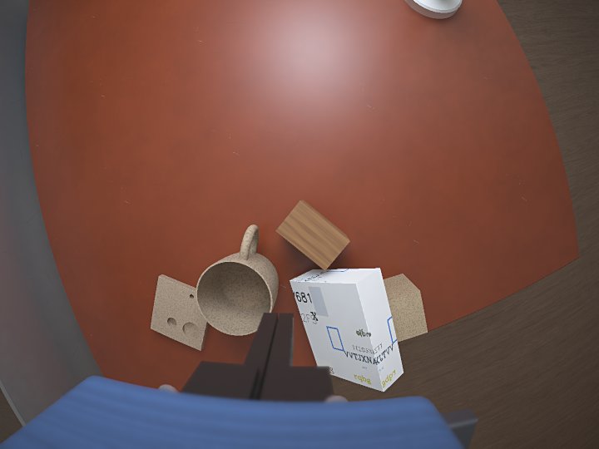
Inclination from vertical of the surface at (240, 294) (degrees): 90
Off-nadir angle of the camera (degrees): 7
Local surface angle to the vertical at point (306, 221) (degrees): 90
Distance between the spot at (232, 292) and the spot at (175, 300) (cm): 8.2
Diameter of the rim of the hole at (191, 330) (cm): 2.6
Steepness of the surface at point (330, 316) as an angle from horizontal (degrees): 48
